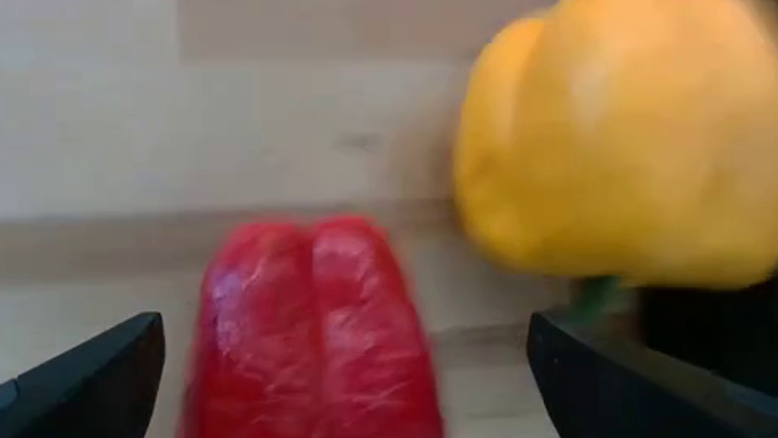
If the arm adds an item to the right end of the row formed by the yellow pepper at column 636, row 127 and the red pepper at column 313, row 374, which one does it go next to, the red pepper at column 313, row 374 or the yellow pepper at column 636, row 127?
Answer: The yellow pepper.
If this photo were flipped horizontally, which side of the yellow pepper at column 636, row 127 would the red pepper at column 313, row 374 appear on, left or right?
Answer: Right.
